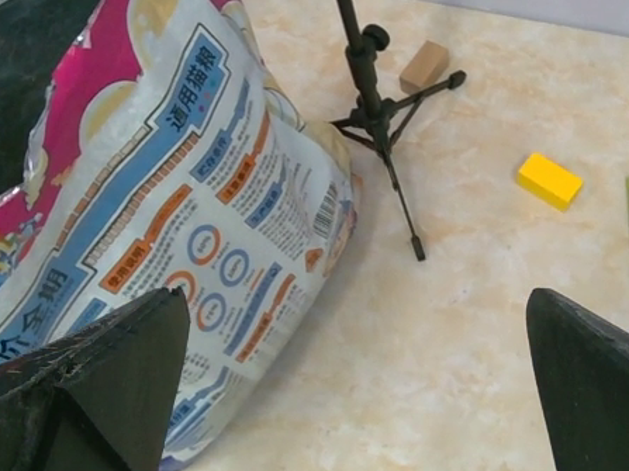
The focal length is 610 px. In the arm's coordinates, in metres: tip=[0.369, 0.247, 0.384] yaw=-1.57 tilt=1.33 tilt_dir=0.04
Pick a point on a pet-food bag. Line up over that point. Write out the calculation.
Pet-food bag: pixel (178, 169)
Where the gripper would land: (424, 447)
Error right in the picture ≈ -0.112 m
Error up in the picture ≈ 0.115 m
Picture right, in the arm's axes = (cos(yaw), sin(yaw)) = (cos(-1.57), sin(-1.57)) = (0.001, -1.000)
Picture up, in the arm's axes = (-sin(yaw), cos(yaw)) = (1.000, 0.001)
Move = error right × picture right + error up × picture up = -0.112 × (0.001, -1.000) + 0.115 × (1.000, 0.001) = (0.115, 0.112) m
Target = tip + move = (0.369, 0.247) + (0.115, 0.112) = (0.484, 0.359) m
Distance to move = √(0.115² + 0.112²) = 0.161 m
Already lined up (within 0.02 m)? 0.161 ≥ 0.02, so no
